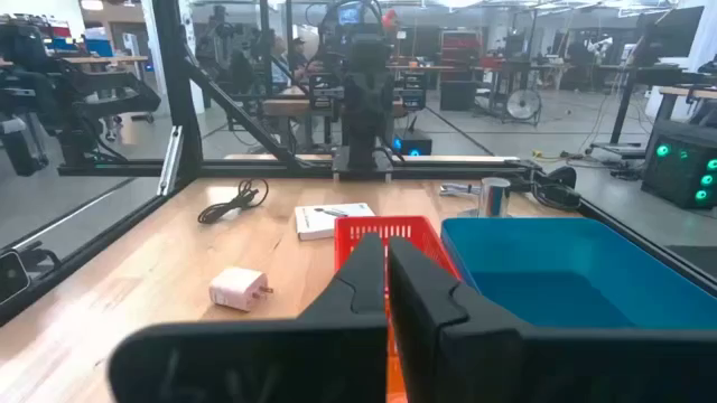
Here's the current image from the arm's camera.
Along the viewing direction, how far away is the spot at <626, 64>, in feet? Number only.
=> 11.9
camera to the spot at <602, 104> distance pls
[feet] Number only.
=> 14.5
So how far away from us is the spot at <503, 59> in this picture, in feet? Number only.
=> 13.9
Estimate depth: the spot at <35, 372>. [feet] Number only.
=> 1.0
Give the depth of the spot at <167, 67> relative to the camera. [feet] Number only.
=> 2.2
Depth reading at the spot at <464, 81>, in feet? Number only.
=> 14.4
